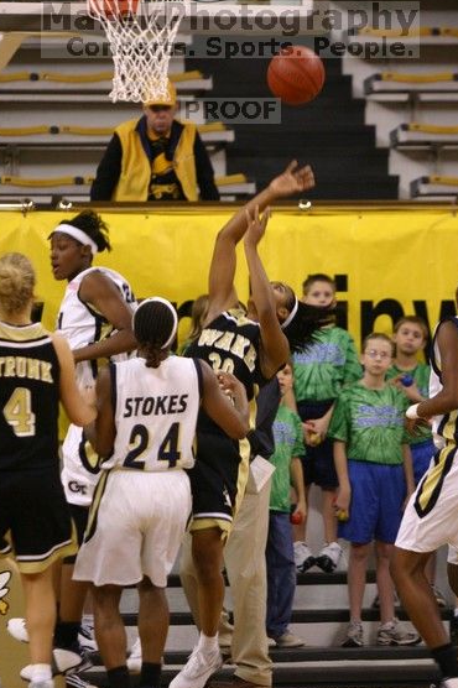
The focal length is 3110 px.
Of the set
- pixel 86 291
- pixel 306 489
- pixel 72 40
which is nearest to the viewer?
pixel 86 291

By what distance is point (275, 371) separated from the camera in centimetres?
1421

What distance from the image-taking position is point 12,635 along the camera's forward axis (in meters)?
13.5

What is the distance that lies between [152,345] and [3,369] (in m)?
0.80

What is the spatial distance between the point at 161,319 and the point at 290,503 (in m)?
5.01

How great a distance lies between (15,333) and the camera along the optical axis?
38.8ft

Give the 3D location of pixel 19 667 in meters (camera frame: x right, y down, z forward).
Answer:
(-0.94, 1.46, 13.99)

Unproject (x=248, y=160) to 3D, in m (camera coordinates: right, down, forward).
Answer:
(0.16, -1.49, 25.21)

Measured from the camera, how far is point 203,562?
1335 centimetres

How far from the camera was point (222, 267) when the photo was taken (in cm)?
1447

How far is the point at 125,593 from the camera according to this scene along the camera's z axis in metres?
18.1

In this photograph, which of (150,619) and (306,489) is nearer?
(150,619)

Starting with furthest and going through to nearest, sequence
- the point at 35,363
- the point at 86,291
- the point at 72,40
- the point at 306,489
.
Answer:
the point at 72,40 → the point at 306,489 → the point at 86,291 → the point at 35,363

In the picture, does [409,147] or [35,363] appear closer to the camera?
[35,363]

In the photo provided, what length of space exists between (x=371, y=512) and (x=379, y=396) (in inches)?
28.0

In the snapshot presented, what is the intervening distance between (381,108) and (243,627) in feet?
38.1

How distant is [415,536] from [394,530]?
4.28 meters

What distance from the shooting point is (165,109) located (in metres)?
19.4

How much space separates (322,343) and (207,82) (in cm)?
766

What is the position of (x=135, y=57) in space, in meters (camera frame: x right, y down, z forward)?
(-0.47, -1.44, 15.63)

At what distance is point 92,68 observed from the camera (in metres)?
25.8

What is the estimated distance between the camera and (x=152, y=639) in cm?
1251

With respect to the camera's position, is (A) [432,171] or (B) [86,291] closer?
(B) [86,291]
